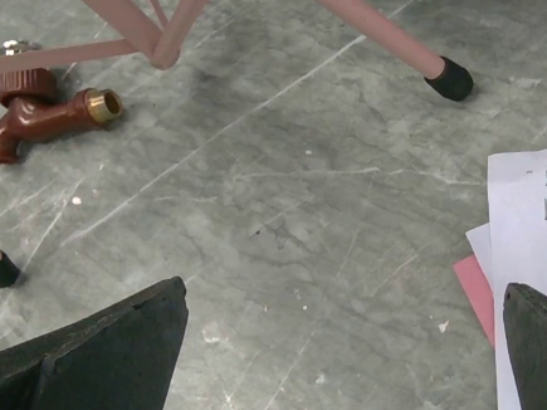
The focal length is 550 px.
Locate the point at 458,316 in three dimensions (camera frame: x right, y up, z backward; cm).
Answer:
(9.8, -5.9, -27.6)

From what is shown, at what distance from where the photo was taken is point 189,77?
399 millimetres

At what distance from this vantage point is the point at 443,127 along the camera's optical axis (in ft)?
1.020

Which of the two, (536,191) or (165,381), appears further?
(536,191)

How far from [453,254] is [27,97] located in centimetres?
31.7

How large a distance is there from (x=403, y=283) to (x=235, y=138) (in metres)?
0.148

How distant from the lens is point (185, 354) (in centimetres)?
33.6

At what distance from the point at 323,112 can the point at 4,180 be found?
0.822ft

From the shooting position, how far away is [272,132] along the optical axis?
1.174 ft

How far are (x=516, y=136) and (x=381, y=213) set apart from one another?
8.8 centimetres

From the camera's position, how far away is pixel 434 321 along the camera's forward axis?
0.281m

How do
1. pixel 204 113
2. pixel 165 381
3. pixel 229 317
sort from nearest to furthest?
pixel 165 381, pixel 229 317, pixel 204 113

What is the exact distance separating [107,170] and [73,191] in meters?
0.030

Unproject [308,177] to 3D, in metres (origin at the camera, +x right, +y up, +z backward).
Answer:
(0.023, 0.016, -0.337)

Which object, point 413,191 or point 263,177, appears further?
point 263,177

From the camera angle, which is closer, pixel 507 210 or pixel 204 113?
pixel 507 210

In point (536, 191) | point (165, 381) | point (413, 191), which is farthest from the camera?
point (413, 191)

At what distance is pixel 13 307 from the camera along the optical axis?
40.0cm

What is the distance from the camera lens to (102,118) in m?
0.401

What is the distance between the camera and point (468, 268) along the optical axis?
0.902 ft

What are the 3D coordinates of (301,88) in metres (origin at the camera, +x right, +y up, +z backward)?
(0.019, 0.075, -0.359)

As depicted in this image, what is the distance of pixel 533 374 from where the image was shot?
112 mm

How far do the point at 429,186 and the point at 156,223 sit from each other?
17.9 cm
